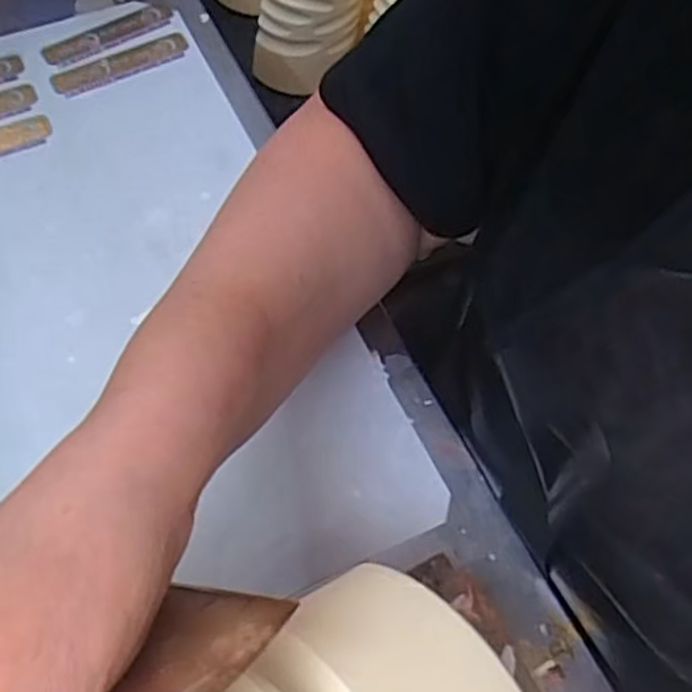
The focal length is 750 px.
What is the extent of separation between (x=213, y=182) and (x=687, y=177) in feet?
0.90

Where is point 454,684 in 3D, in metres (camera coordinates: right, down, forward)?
(0.029, 0.095, 0.219)

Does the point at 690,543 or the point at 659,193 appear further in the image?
the point at 690,543

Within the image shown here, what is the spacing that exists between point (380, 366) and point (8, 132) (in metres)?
0.27

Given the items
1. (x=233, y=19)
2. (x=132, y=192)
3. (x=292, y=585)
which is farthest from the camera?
(x=233, y=19)

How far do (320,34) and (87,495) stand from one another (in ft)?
2.21

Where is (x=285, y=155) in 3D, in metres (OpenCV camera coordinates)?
(-0.028, -0.085, 0.331)

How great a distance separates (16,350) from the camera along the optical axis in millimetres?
378

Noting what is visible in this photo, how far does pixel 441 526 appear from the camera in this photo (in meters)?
0.37

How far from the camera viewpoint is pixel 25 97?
45.1cm

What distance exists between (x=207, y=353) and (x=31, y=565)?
0.269 feet

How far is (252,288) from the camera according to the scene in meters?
0.27

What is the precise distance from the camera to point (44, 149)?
43.6 centimetres

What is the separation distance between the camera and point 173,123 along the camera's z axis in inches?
17.83

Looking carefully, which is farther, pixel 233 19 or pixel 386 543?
pixel 233 19

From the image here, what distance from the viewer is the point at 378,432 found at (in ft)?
1.28

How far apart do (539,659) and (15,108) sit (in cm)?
42.1

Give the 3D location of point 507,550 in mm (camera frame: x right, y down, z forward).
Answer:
(75, 97, 374)

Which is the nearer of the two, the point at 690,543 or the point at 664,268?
the point at 664,268

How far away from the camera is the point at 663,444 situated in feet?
0.85

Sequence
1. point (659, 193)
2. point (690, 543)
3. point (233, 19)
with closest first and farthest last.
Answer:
point (659, 193), point (690, 543), point (233, 19)

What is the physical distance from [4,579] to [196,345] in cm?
8.8

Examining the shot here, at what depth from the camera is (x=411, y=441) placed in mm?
392
